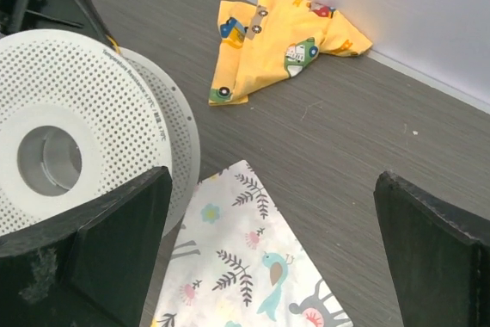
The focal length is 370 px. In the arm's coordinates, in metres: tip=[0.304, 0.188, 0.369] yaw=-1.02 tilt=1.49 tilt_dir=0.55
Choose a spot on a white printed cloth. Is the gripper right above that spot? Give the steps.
White printed cloth: pixel (246, 288)
Going straight down, the gripper lands at: (259, 320)
Error right in the image ≈ -0.016 m
Error up in the image ≈ 0.035 m
Image right, in the arm's axes = (cos(yaw), sin(yaw)) = (cos(-1.02), sin(-1.02)) = (0.523, -0.852)
Image up, in the arm's axes = (-sin(yaw), cos(yaw)) = (0.852, 0.523)
Move = error right × image right + error up × image up = -0.016 × (0.523, -0.852) + 0.035 × (0.852, 0.523) = (0.021, 0.032) m
New position = tip + move = (0.304, 0.188) + (0.021, 0.032) = (0.325, 0.220) m
Distance to move = √(0.021² + 0.032²) = 0.038 m
Lined up (within 0.02 m)? 0.038 ≥ 0.02, so no
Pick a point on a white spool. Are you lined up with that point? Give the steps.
White spool: pixel (51, 131)
Going straight down, the gripper lands at: (259, 320)
Error right in the image ≈ -0.173 m
Error up in the image ≈ 0.100 m
Image right, in the arm's axes = (cos(yaw), sin(yaw)) = (cos(-1.02), sin(-1.02)) = (0.523, -0.852)
Image up, in the arm's axes = (-sin(yaw), cos(yaw)) = (0.852, 0.523)
Move = error right × image right + error up × image up = -0.173 × (0.523, -0.852) + 0.100 × (0.852, 0.523) = (-0.005, 0.200) m
New position = tip + move = (0.304, 0.188) + (-0.005, 0.200) = (0.299, 0.388) m
Distance to move = √((-0.005)² + 0.200²) = 0.200 m
Lined up (within 0.02 m)? 0.200 ≥ 0.02, so no
